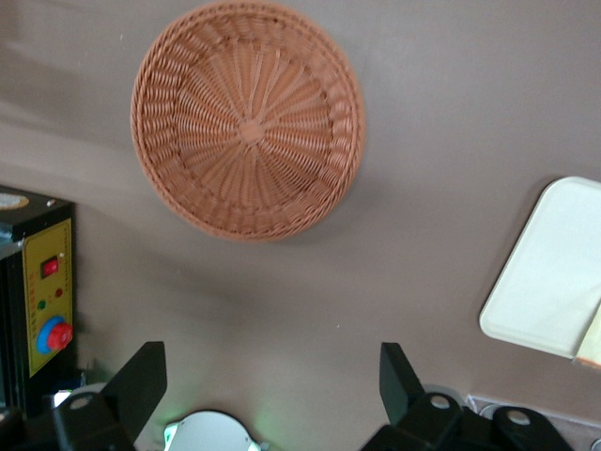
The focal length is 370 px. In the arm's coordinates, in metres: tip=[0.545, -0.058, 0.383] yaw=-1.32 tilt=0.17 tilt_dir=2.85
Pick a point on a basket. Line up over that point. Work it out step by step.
Basket: at (249, 115)
Where the gripper would land: (315, 188)
Gap right in the picture ~ -0.088 m
Gap up in the picture ~ 0.098 m
Picture right, in the arm's axes = (cos(yaw), sin(yaw)) = (cos(-1.32), sin(-1.32)) = (0.248, -0.969)
Picture up, in the arm's axes = (-sin(yaw), cos(yaw)) = (0.969, 0.248)
Move = gap right * picture right + gap up * picture up = -0.088 * (0.248, -0.969) + 0.098 * (0.969, 0.248) = (0.073, 0.110) m
Goal = tip + move = (0.545, -0.058) + (0.073, 0.110) = (0.618, 0.052) m
Length of the move = sqrt(0.073**2 + 0.110**2) = 0.132 m
Lined up before moving (within 0.02 m)? 0.132 >= 0.02, so no
